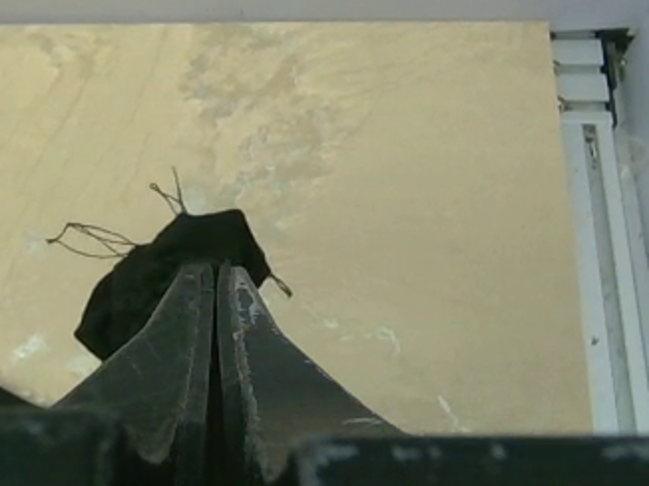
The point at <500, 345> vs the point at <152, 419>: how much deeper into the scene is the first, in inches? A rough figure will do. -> ~15 inches
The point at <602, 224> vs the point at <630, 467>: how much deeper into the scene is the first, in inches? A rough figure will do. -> ~19 inches
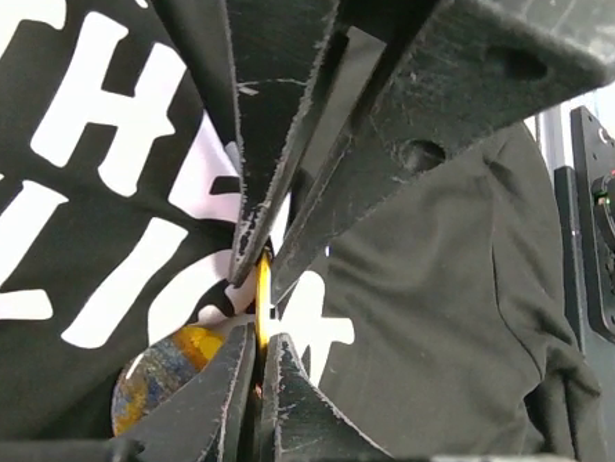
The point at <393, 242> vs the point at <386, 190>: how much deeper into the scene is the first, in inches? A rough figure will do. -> ~5 inches
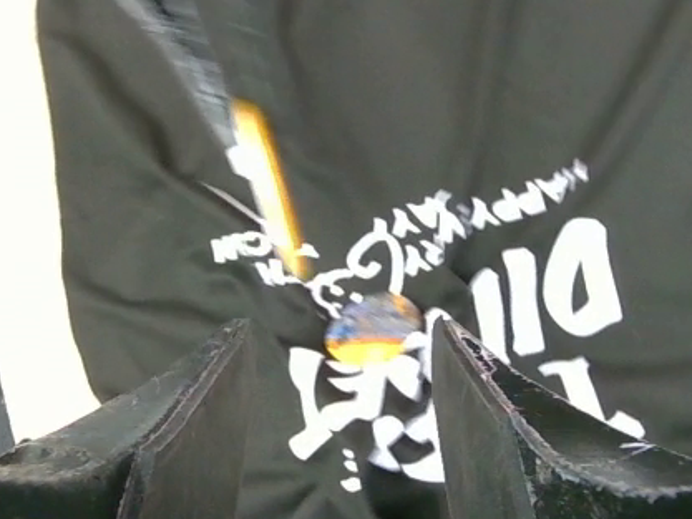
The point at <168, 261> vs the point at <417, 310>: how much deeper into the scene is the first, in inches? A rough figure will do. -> ~2 inches
